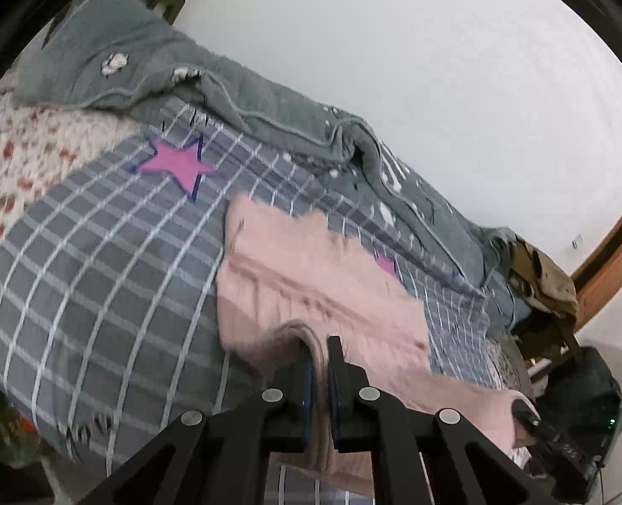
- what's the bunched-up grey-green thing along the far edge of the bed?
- a blanket
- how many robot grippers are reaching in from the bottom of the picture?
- just one
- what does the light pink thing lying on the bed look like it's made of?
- it looks like it's made of soft knit fabric.
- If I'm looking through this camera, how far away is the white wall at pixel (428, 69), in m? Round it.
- Roughly 0.71 m.
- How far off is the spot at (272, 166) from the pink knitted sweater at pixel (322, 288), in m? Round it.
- Roughly 0.28 m.
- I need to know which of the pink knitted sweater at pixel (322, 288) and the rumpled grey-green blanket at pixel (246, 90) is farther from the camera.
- The rumpled grey-green blanket.
